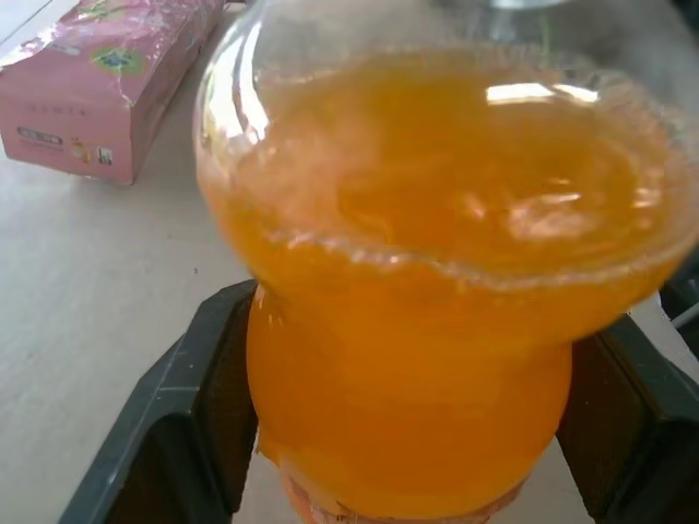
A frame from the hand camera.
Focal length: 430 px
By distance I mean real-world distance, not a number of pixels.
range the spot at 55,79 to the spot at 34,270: 85 mm
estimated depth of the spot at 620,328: 70 mm
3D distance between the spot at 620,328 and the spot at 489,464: 31 mm
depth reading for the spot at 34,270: 172 mm
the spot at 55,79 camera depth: 186 mm
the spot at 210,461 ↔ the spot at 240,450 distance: 9 mm
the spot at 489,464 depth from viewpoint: 66 mm
